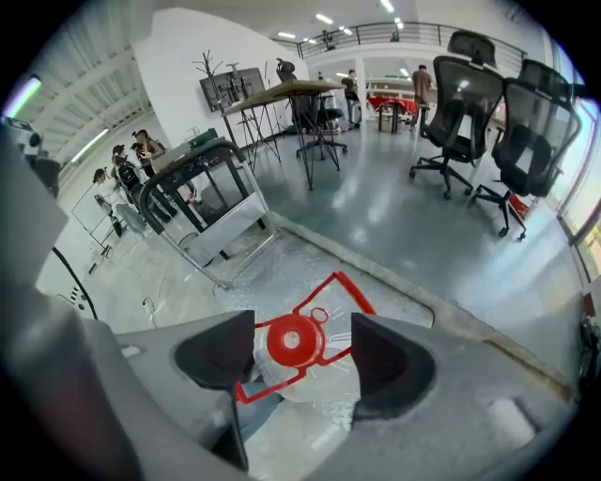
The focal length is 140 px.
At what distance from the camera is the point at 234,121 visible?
7.024 ft

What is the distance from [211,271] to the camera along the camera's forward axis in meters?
1.124

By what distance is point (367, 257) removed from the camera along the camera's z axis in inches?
25.32

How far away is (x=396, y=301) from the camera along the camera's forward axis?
1.917 feet

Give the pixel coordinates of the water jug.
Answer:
[292,343]

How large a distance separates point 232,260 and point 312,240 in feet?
2.449

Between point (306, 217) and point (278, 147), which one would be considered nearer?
point (306, 217)

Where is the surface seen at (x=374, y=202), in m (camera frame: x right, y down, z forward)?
(0.492, -0.287, 0.887)

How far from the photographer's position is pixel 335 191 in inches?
40.80

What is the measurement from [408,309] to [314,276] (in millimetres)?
501

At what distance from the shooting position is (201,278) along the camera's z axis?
3.583 feet

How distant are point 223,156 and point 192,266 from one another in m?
1.070

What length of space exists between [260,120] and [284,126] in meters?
0.824

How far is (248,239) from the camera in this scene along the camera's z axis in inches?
51.19

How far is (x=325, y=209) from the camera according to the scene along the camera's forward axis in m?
0.922

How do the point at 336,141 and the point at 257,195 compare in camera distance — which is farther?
the point at 336,141

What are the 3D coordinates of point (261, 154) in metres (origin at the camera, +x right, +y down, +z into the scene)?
(-0.722, -1.600, 2.225)

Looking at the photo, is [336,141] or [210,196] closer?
[210,196]
